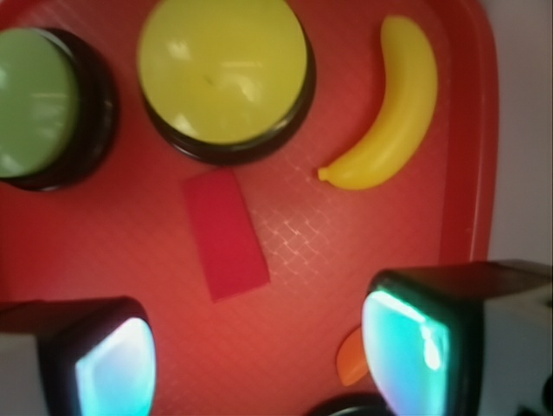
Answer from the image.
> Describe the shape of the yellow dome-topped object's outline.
Its outline is round.
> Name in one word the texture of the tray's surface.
Crosshatched
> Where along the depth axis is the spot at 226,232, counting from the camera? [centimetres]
14.9
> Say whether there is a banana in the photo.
Yes, there is a yellow banana on the tray.
